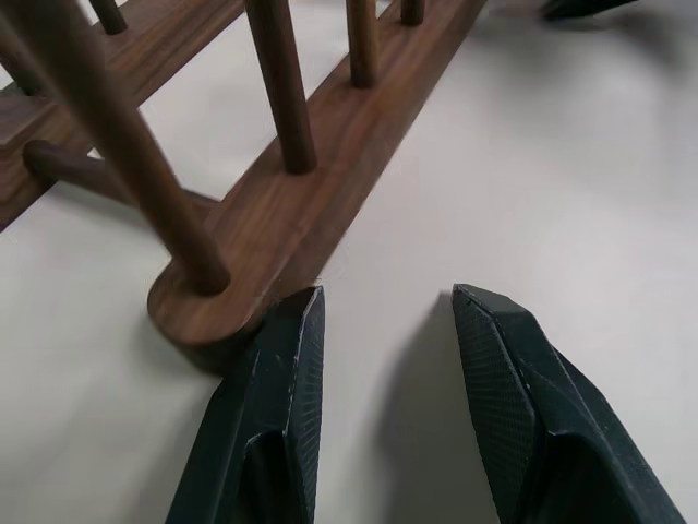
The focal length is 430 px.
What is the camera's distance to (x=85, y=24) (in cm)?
6.1

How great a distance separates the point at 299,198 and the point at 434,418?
5.9 centimetres

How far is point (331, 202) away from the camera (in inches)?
4.12

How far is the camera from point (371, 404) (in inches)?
3.67

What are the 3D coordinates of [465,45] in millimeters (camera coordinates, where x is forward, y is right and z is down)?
(178, 48, -90)

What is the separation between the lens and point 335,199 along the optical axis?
4.19 inches

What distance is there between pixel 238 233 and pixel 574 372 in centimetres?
7.5

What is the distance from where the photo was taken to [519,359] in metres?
0.069

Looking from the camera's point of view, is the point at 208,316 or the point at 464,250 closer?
the point at 208,316

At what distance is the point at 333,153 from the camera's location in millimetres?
114

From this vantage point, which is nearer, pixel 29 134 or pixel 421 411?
pixel 421 411

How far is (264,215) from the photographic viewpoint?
10.5cm

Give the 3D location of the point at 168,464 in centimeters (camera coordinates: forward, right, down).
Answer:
(8.9, -3.7, 4.2)

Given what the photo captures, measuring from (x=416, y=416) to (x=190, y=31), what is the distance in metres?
0.190

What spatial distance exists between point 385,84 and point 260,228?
0.066m

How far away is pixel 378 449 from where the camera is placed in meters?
0.088

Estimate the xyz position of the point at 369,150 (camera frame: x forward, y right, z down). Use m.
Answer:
(0.119, 0.006, -0.031)

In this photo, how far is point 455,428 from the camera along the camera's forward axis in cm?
8.9

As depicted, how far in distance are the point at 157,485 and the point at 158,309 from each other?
36 millimetres

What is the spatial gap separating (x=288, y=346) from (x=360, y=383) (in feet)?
0.074

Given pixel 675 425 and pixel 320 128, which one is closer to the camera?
pixel 675 425
